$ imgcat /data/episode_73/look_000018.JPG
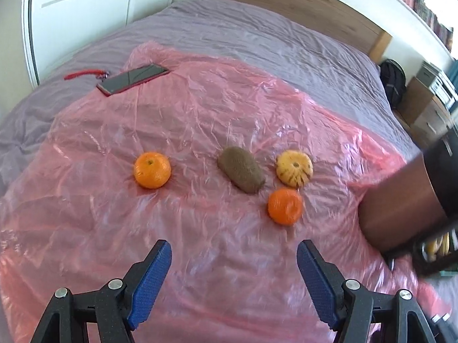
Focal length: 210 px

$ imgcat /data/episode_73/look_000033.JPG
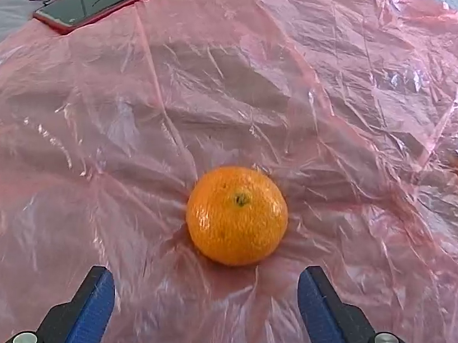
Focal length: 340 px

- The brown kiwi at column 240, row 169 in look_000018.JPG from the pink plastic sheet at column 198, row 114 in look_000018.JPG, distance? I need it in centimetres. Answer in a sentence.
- Between the brown kiwi at column 240, row 169 in look_000018.JPG and the pink plastic sheet at column 198, row 114 in look_000018.JPG, the distance is 11.9 centimeters.
